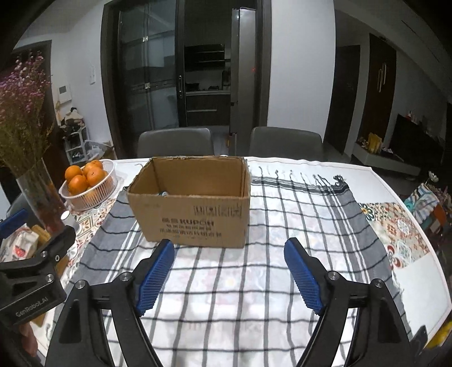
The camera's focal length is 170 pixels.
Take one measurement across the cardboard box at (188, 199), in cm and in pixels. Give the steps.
Physical span ≈ 20.2 cm
Edges: (187, 244), (189, 157)
Apparent span = √((189 − 187)² + (244 − 157)²) = 87 px
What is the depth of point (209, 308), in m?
0.27
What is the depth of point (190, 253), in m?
0.36
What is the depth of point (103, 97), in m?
1.19
